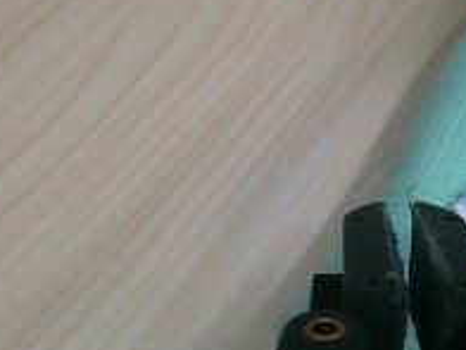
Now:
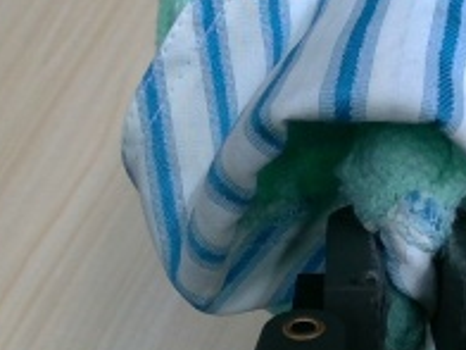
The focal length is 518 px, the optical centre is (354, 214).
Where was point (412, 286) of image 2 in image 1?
moved
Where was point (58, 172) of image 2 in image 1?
out of view
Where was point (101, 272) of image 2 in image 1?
[5, 300]
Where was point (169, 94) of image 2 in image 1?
moved
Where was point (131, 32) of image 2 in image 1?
out of view
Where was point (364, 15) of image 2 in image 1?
out of view
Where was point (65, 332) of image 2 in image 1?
out of view
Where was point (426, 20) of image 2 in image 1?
out of view
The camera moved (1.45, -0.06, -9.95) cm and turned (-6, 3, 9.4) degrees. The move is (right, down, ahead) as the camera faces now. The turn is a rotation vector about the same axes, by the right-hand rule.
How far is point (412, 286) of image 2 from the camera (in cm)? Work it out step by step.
Same point in image 1: it moved, so can't triangulate
Estimated depth ≈ 8.8 cm
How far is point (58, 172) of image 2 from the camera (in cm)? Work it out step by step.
Same point in image 1: out of view, so can't triangulate
Estimated depth ≈ 26.9 cm
